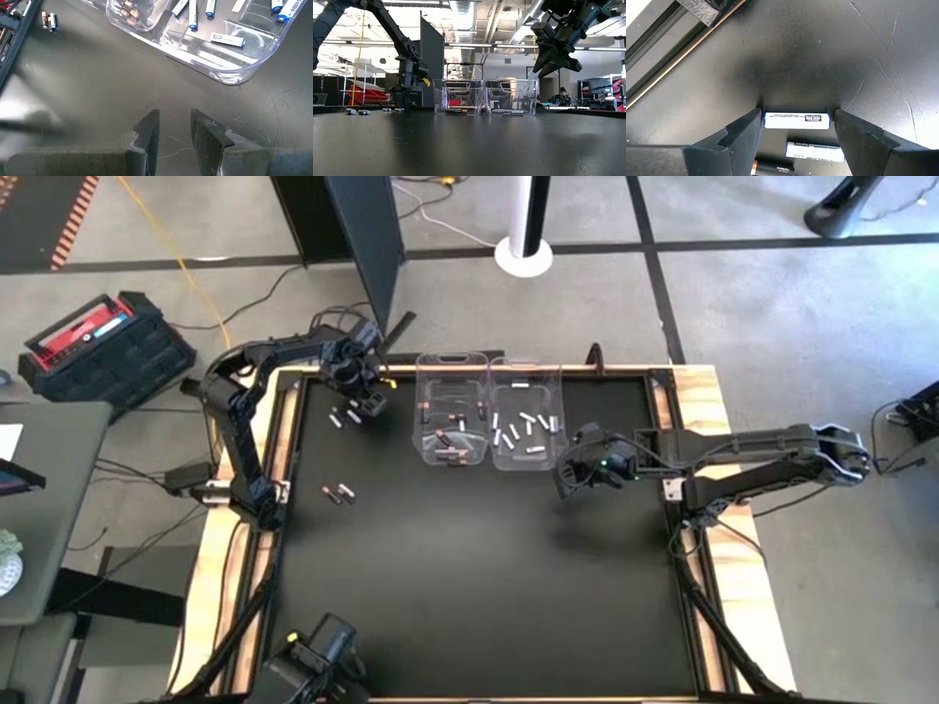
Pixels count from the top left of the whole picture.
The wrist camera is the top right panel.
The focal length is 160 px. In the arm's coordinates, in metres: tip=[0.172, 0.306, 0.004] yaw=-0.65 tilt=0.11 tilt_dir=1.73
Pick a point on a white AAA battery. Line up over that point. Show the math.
White AAA battery: pixel (796, 120)
Where the gripper would land: (798, 116)
Offset right in the picture ≈ -0.001 m
Offset up in the picture ≈ -0.003 m
Picture right, in the arm's axes = (cos(yaw), sin(yaw)) = (cos(-0.65), sin(-0.65)) = (0.796, -0.605)
Picture up, in the arm's axes = (-sin(yaw), cos(yaw)) = (0.605, 0.796)
Move = offset right · picture right + offset up · picture up = -0.001 · (0.796, -0.605) + (-0.003) · (0.605, 0.796) = (-0.003, -0.002) m
New position = tip + move = (0.172, 0.306) + (-0.003, -0.002) = (0.169, 0.304) m
Length of the move = √((-0.003)² + (-0.002)²) = 0.004 m
Lined up to begin with (within 0.02 m)? 0.004 < 0.02, so yes
